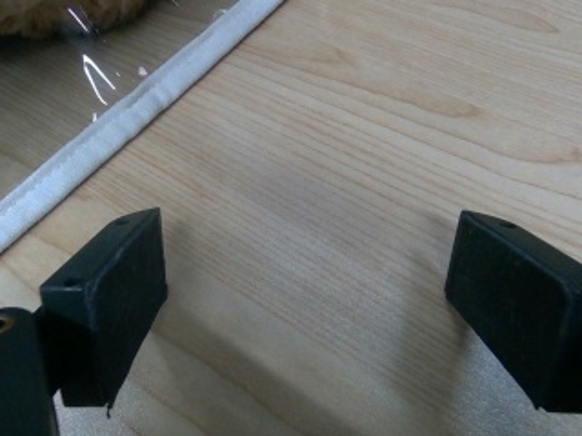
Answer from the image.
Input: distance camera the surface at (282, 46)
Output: 0.150 m
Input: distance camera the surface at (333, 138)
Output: 0.130 m
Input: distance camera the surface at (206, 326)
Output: 0.100 m
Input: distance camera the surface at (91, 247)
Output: 0.070 m
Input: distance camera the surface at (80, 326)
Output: 0.059 m
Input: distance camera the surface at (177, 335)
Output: 0.098 m
